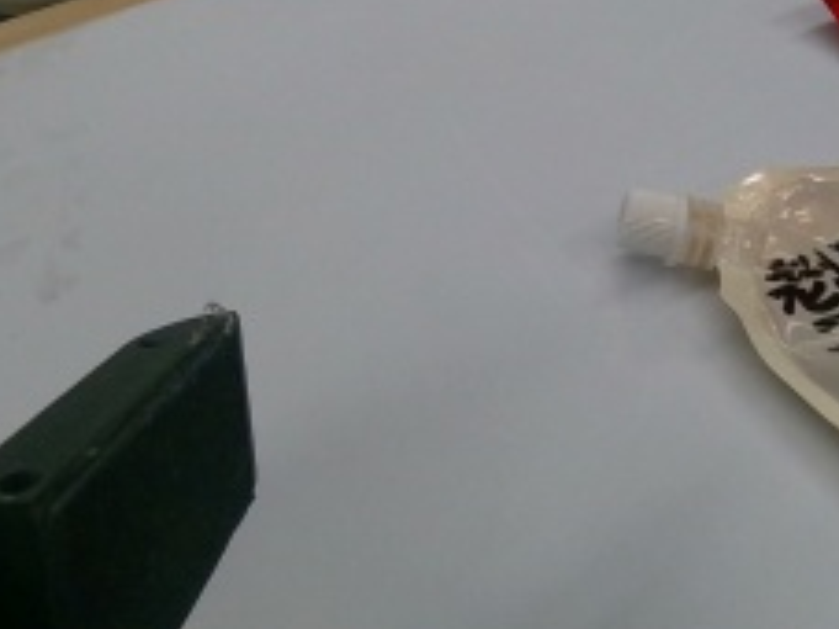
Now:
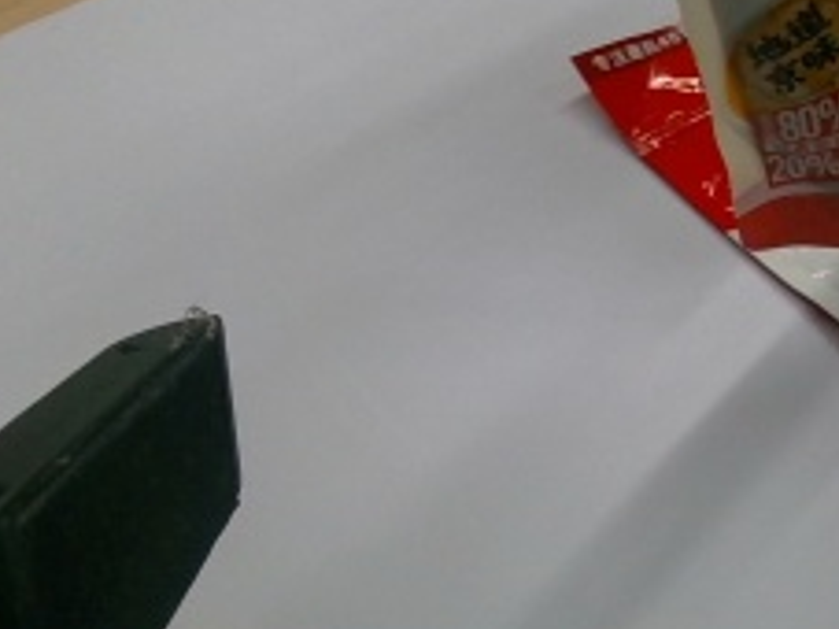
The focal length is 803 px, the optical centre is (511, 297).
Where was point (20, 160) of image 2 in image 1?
[248, 65]
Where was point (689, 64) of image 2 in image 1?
out of view
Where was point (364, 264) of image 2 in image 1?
[581, 162]
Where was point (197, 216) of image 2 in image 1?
[412, 115]
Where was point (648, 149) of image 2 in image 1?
out of view
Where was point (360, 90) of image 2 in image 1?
[578, 18]
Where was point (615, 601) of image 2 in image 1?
out of view
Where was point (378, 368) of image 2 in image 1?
[595, 255]
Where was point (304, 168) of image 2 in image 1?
[521, 79]
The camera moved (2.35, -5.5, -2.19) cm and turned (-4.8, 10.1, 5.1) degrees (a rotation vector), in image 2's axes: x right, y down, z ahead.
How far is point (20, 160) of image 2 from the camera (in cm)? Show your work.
In image 1: (248, 65)
Lens distortion: small
Corrected for the turn = (248, 65) rotated by (4.8, -10.1, -5.1) degrees = (44, 1)
Parallax in y = 1 - 160 = -159 px
Pixels from centre = 1 - 297 = -296 px
Depth = (focal length × move down - pixels from centre × move ahead) / parallax = (803 × (-5.5) - (-296) × (-2.19)) / (-159) = (-4416.5 - 648.24) / (-159) = -5064.74 / (-159) = 31.9 cm
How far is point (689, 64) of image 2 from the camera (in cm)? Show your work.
In image 1: out of view, so can't triangulate
Depth by eye ≈ 33.9 cm
